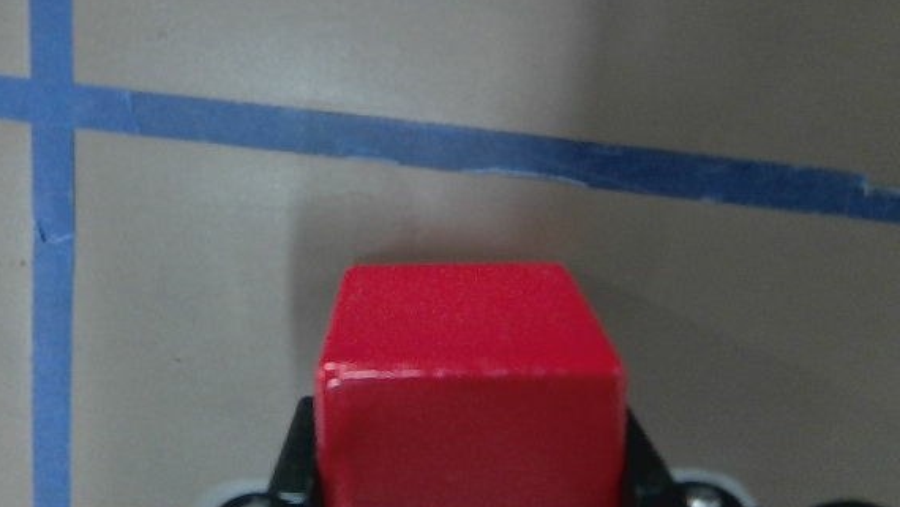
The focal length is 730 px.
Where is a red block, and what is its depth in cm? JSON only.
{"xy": [469, 405], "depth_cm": 11.8}
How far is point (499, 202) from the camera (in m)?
0.163
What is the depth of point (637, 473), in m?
0.121
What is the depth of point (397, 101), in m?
0.160
